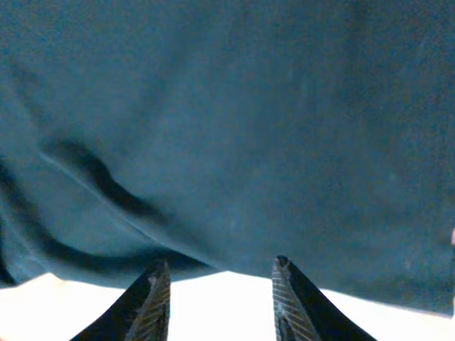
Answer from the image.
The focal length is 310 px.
### So how far away from us is the black fabric near [212, 135] in this picture? A rough figure will do. Tell me briefly.
The camera sees the black fabric near [212, 135] at a depth of 244 millimeters.

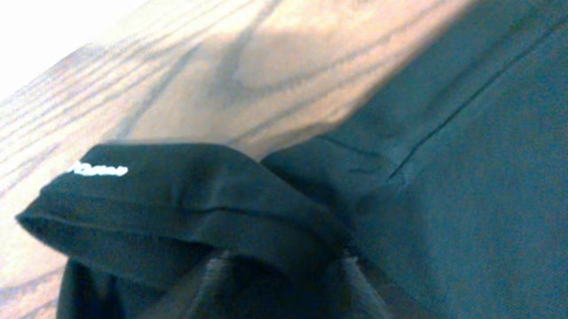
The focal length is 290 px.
### So how far away from us is the garment near [424, 190] in this picture? A rough figure will do. Tell me briefly.
The camera sees the garment near [424, 190] at a depth of 125 millimeters.

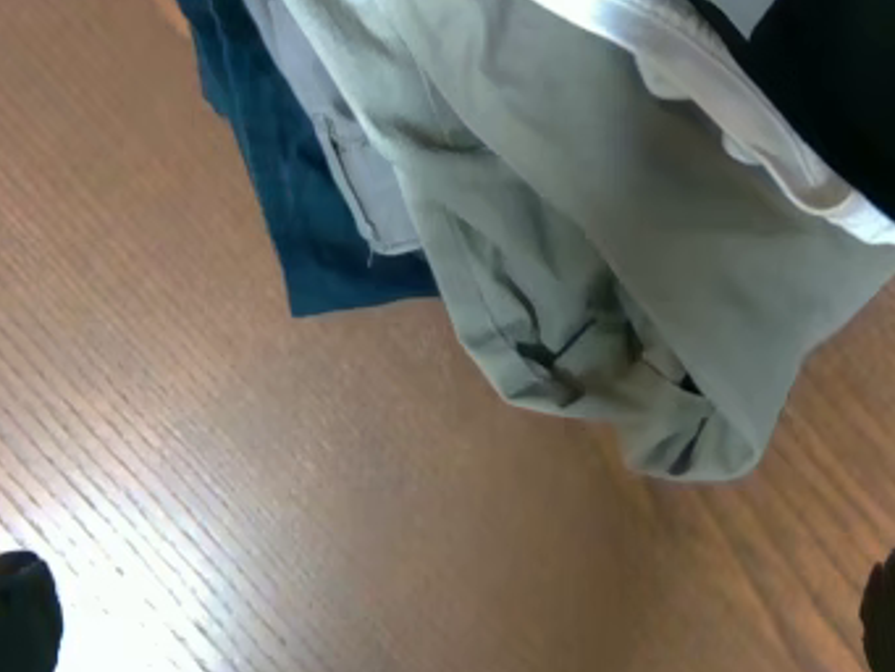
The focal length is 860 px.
### So how far away from us is the navy garment near [339, 279] in this picture? A rough figure will do. Tell me briefly.
The camera sees the navy garment near [339, 279] at a depth of 306 millimeters.

